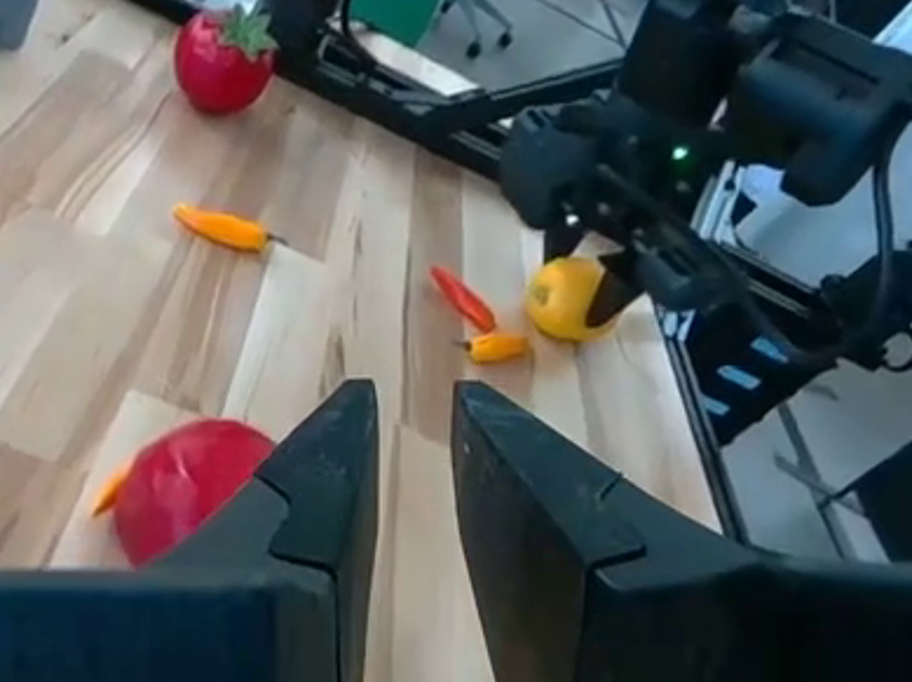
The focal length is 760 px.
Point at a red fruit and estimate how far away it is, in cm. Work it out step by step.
Position in the image: (193, 467)
Endpoints: (117, 536), (240, 424)
Span in the image = √((240 − 117)² + (536 − 424)²) = 166 px
Actual span ≈ 6.0 cm
Depth = focal length × actual span ÷ span in the image = 760 × 6.0 ÷ 166 = 27.5 cm
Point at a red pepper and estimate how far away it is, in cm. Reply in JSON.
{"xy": [458, 294], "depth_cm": 49.3}
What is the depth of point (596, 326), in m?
0.511
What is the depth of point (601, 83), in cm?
57.4
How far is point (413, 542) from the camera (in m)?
0.353
